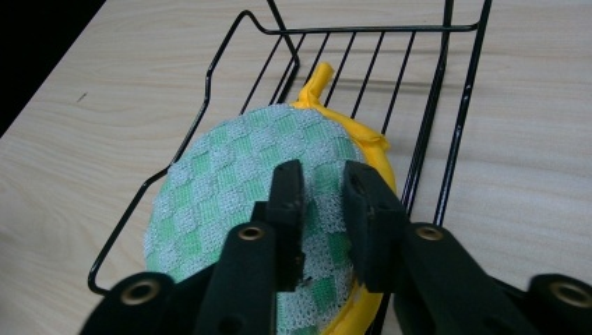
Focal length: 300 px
Say whether pixel (288, 251) is located less than 20 centimeters from the camera that shot this.
=> Yes.
Work out how far pixel (391, 57) is from the camera's viewpoint. [centimeters] Digits only.
=> 21.1
How much more depth does pixel (246, 98) have than pixel (450, 91)? [centimeters] Digits only.
=> 6.2
